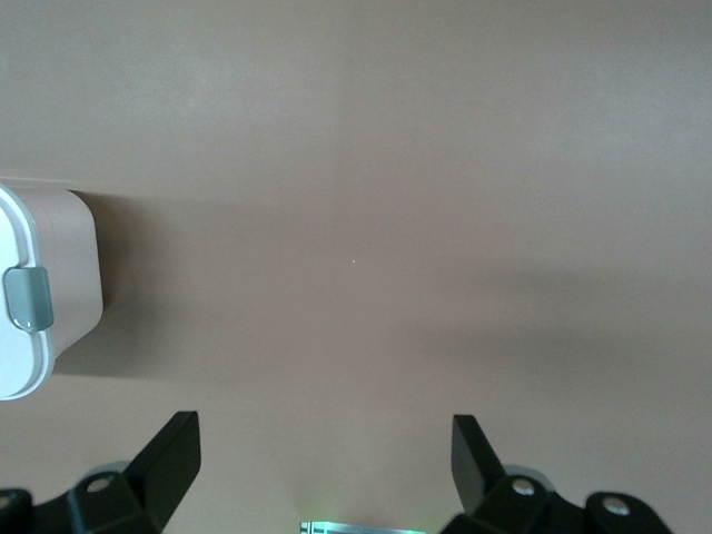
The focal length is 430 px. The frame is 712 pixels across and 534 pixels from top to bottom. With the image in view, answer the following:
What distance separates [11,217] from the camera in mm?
405

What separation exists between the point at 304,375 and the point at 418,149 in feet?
1.093

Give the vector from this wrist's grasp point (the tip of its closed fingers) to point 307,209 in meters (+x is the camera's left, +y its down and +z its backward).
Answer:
(0.053, -0.133, -0.375)

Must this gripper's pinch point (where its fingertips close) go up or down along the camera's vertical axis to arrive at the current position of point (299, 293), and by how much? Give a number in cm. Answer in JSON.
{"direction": "up", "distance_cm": 2.8}

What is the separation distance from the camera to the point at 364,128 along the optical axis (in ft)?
1.684

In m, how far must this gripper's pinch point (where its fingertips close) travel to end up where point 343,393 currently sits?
0.446

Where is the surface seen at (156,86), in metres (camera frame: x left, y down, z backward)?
(0.242, -0.218, -0.511)

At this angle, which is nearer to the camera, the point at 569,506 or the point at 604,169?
the point at 569,506

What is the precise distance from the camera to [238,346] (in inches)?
23.05

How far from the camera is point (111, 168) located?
0.535 m

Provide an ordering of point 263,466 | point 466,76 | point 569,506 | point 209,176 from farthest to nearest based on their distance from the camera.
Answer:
point 263,466, point 209,176, point 466,76, point 569,506

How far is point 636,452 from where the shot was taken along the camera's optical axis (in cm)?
59.9

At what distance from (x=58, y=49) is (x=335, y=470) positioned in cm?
65.0

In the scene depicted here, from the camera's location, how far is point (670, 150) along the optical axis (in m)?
0.505

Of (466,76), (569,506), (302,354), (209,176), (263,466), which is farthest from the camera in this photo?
(263,466)

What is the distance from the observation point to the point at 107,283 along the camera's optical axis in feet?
1.874

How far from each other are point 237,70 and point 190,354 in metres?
0.372

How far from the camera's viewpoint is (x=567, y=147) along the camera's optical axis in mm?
509

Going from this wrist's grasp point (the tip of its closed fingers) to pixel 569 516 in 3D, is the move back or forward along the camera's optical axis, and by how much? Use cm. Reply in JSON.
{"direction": "back", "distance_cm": 6.3}

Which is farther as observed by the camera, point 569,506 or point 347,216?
point 347,216

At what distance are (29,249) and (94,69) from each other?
0.781 feet

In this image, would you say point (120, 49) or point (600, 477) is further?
point (600, 477)

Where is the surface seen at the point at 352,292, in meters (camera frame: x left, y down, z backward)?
(0.009, 0.030, -0.561)

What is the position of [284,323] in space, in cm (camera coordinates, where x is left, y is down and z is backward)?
(9.9, 7.3, -57.5)

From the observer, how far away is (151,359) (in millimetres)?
595

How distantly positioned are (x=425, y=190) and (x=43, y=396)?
0.611 m

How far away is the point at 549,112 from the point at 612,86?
2.98 inches
